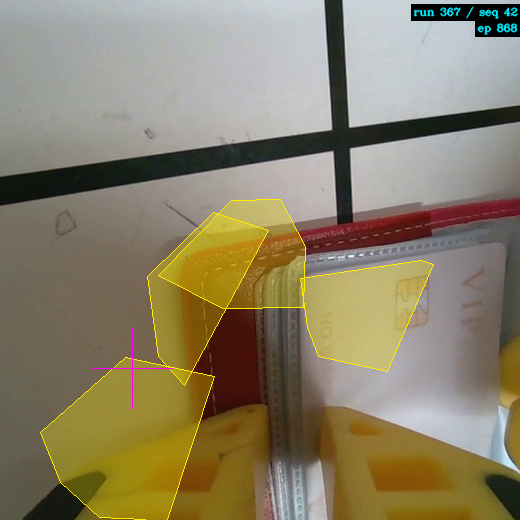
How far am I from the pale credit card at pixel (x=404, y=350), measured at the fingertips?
3cm
